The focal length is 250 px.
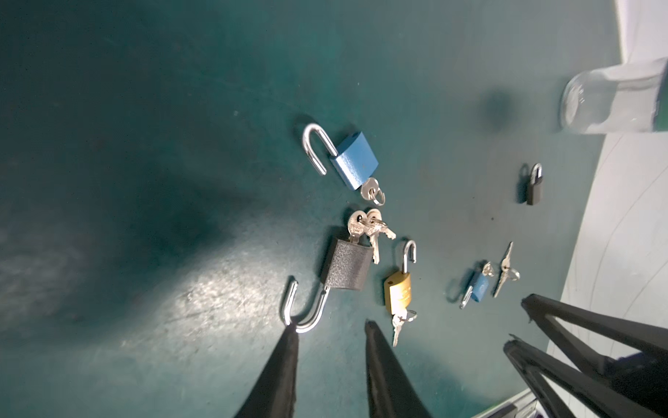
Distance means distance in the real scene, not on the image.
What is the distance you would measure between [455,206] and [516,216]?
16.1 centimetres

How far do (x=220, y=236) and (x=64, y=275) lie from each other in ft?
0.178

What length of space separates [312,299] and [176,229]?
0.089m

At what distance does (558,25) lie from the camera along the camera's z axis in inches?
12.33

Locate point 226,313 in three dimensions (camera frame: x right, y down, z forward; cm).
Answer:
(-5.6, 5.0, 12.9)

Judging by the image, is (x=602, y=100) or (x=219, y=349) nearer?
(x=219, y=349)

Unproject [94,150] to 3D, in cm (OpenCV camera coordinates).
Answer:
(-8.8, -2.0, 8.8)

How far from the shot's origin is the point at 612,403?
13.0 cm

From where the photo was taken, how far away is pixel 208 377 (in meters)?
0.131

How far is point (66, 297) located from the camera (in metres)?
0.092

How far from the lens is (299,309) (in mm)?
157

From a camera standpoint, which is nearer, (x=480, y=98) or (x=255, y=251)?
(x=255, y=251)

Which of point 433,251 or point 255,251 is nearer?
point 255,251

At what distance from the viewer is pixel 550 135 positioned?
1.191 ft

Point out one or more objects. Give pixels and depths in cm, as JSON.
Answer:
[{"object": "small shut black padlock", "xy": [534, 185], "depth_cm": 33.0}]

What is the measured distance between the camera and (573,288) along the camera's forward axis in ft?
2.008

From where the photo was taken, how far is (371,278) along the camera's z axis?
19.0 centimetres

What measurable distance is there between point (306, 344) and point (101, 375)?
10.1 centimetres
